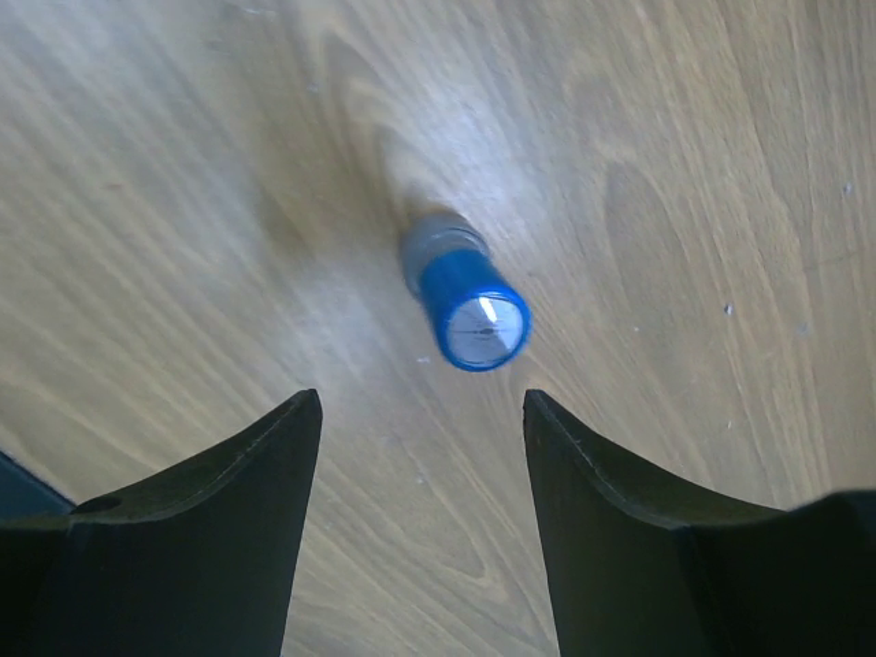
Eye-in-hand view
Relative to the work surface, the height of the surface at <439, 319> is 6.1 cm.
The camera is 19.0 cm above the work surface.
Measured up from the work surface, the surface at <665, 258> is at 0.0 cm.
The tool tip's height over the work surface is 6.8 cm.
